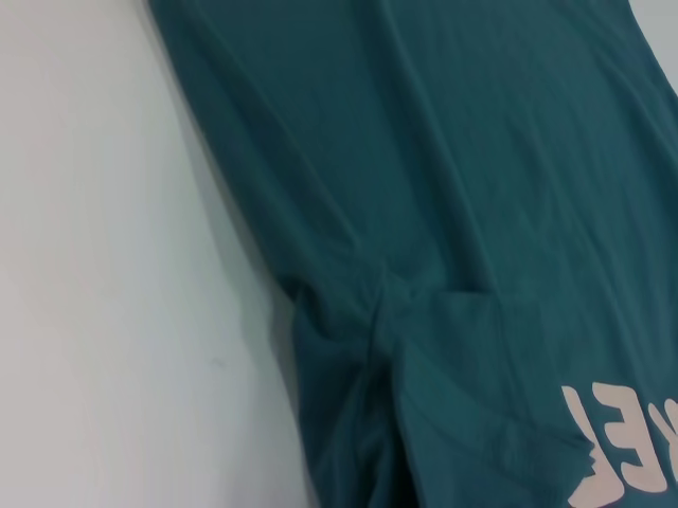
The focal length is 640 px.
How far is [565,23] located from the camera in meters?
0.542

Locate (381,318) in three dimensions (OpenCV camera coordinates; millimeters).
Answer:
(19, 23, 247)

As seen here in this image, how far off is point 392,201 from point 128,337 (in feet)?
0.487

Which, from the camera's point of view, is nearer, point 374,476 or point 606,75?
point 374,476

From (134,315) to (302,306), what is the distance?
5.9 cm

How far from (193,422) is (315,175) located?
0.116 metres

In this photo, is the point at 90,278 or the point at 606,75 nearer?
the point at 90,278

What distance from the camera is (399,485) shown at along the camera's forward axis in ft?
0.674

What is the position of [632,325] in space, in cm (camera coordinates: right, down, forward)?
(16.7, 3.8, 36.3)

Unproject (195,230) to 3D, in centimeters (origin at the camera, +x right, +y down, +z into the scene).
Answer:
(-5.2, -1.1, 24.7)

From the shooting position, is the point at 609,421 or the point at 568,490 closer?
the point at 568,490

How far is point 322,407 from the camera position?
0.738 ft

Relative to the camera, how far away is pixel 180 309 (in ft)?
0.742

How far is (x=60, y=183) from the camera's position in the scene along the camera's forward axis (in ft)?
0.746

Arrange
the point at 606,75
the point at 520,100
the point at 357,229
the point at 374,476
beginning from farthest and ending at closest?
1. the point at 606,75
2. the point at 520,100
3. the point at 357,229
4. the point at 374,476

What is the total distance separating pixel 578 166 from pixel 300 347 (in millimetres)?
278

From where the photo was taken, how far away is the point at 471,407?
0.257m

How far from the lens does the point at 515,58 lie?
0.462 metres

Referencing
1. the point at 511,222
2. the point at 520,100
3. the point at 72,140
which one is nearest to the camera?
the point at 72,140

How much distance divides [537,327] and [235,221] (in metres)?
0.138

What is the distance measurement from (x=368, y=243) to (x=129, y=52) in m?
0.130

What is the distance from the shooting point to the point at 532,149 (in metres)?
0.408

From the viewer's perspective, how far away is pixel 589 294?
1.171 ft
